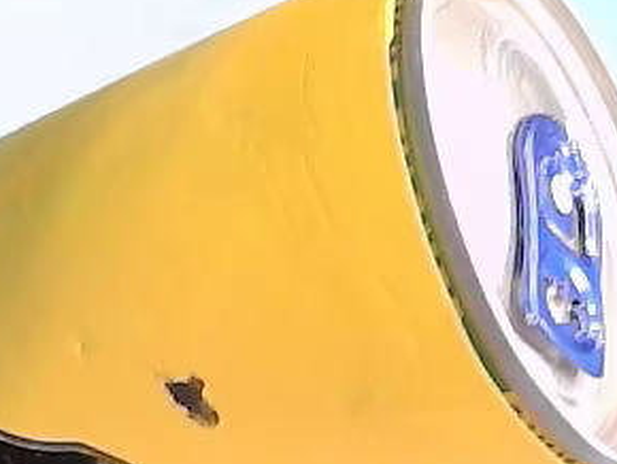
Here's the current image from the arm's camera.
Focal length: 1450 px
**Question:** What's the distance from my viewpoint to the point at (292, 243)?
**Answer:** 115 millimetres

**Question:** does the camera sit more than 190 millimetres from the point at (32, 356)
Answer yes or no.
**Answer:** no

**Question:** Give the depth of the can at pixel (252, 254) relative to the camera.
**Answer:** 117 millimetres

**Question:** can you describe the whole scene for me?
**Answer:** a close-up view shows a yellow can tilted on its side, with its silvery top facing right and a blue tab on it. there's a small dark mark on the yellow side, and the background is pale and bright. something dark pokes in at the bottom left corner.

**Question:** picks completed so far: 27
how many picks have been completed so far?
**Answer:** 27 picks

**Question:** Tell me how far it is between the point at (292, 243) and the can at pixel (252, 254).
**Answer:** 4 millimetres

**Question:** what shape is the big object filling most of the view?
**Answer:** a cylinder

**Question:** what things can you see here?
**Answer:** a yellow can with a blue pull tab

